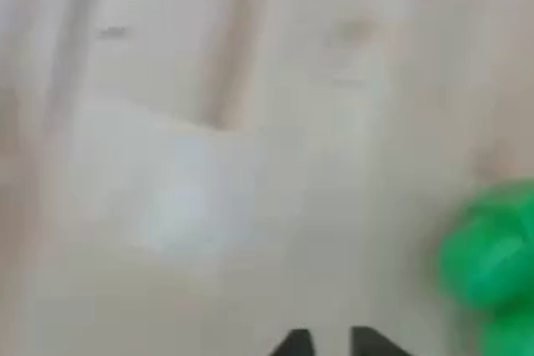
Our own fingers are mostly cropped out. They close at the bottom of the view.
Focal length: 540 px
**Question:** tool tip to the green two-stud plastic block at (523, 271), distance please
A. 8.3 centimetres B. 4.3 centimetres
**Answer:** A

